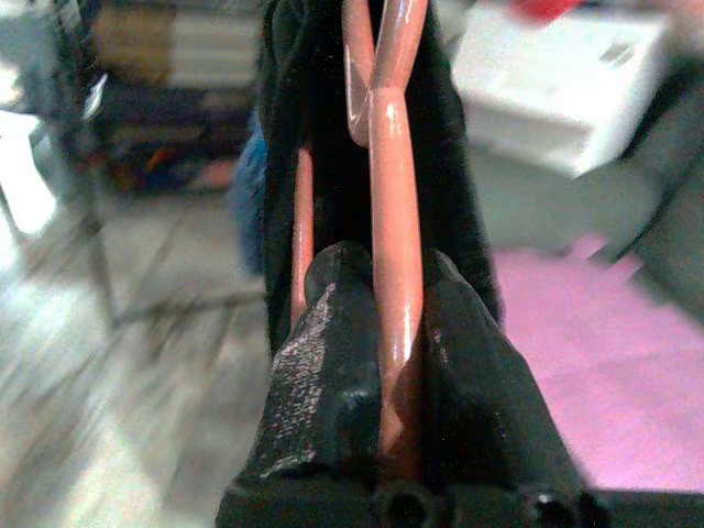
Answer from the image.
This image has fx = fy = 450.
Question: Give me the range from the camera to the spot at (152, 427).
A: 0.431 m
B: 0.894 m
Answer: B

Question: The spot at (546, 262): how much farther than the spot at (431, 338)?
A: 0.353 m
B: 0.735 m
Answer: B

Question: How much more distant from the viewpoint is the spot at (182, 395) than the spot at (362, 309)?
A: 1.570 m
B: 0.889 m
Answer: B

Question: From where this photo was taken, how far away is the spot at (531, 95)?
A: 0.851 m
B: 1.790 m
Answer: A

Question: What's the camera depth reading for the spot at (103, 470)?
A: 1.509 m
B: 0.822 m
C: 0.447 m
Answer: B

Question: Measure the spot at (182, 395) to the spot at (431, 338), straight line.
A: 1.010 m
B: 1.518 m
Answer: A

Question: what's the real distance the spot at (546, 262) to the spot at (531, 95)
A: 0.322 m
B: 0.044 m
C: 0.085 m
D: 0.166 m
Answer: A

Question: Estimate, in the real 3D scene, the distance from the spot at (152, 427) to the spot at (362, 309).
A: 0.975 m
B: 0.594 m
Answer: A

